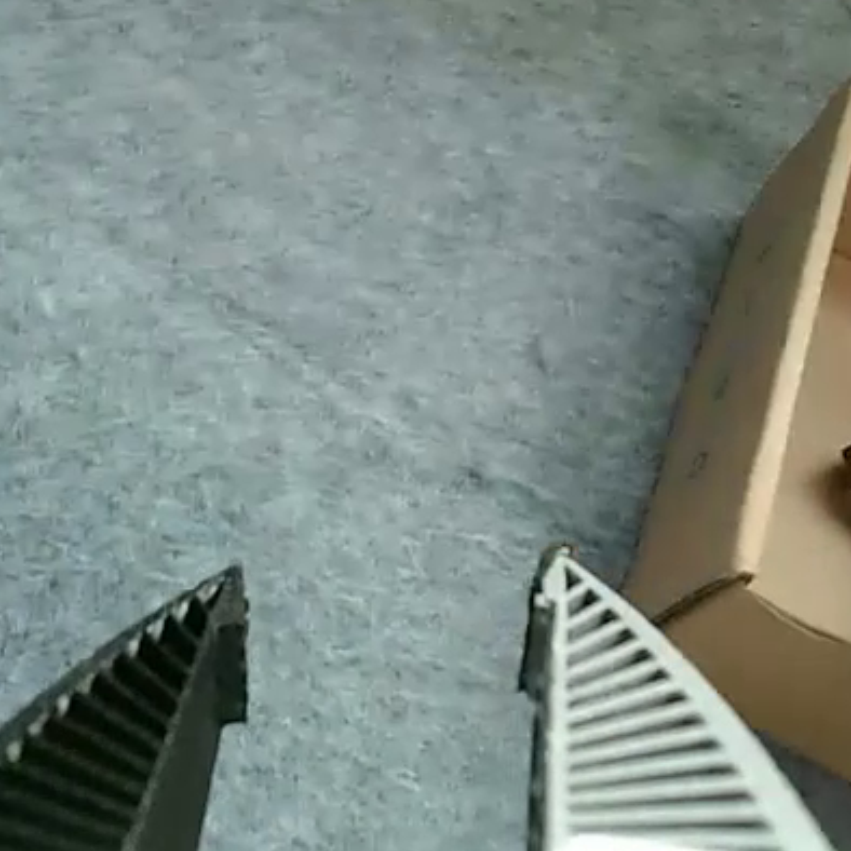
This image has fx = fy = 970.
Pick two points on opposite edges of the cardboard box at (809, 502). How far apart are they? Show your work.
Real size ~ 15.3 cm
Edges: (809, 134), (809, 754)
Size in the image = 754 - 134 = 620 px
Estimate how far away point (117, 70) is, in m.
0.273
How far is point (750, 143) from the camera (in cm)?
30.1
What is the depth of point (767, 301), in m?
0.219
